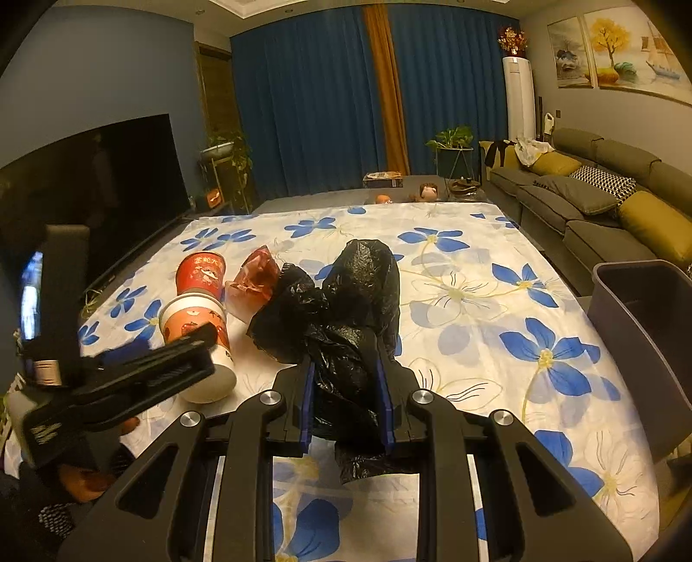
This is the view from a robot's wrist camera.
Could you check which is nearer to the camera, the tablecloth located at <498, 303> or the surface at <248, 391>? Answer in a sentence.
Comparing how far the tablecloth located at <498, 303> and the surface at <248, 391> are from the camera, the nearer is the surface at <248, 391>.
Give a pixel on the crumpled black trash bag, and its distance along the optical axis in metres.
<346, 311>, 0.11 m
